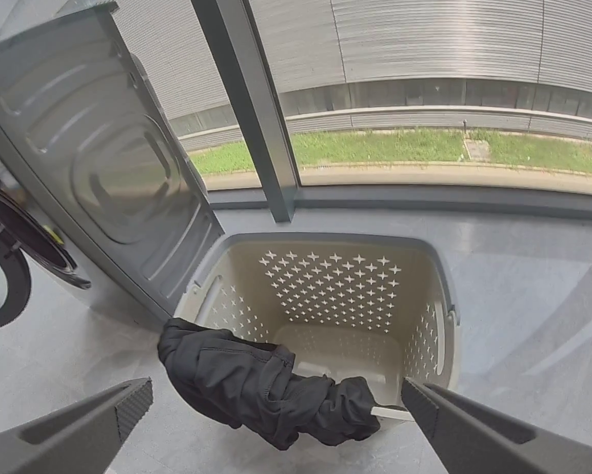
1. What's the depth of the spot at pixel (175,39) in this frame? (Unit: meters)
Somewhere near 0.674 meters.
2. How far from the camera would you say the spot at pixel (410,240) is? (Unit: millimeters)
I'd estimate 381 millimeters.
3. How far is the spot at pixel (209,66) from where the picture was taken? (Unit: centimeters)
73.0 centimeters from the camera.
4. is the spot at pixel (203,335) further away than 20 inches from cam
no
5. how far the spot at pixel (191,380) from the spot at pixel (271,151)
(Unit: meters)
My estimate is 0.683 meters.
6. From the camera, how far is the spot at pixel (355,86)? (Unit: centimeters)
71.0 centimeters from the camera.
